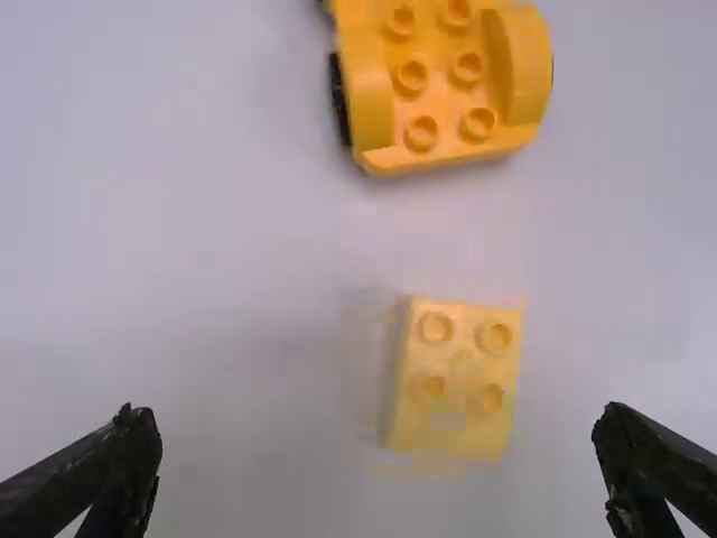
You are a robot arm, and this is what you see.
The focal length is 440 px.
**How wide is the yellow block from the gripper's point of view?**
Maybe 0.033 m.

